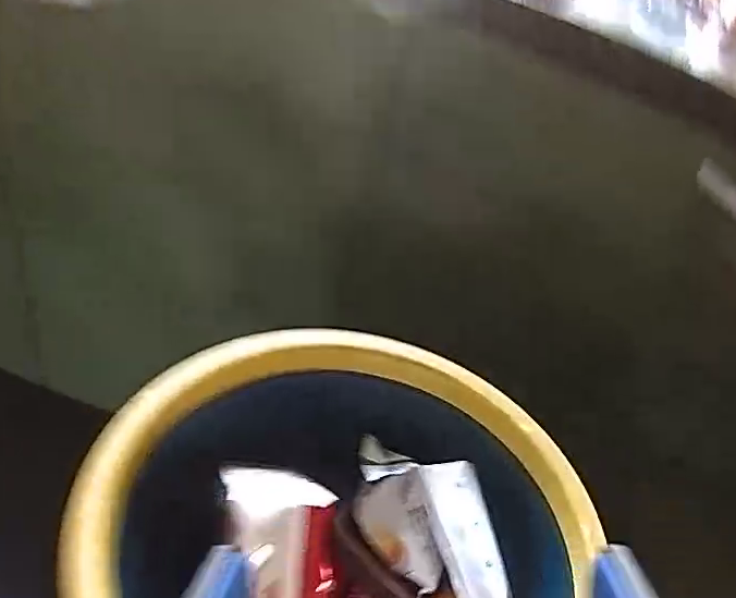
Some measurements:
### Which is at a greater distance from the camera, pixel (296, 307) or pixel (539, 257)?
pixel (296, 307)

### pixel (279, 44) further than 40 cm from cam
yes

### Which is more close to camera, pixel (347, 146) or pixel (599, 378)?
pixel (347, 146)

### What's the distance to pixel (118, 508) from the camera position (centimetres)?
25.3

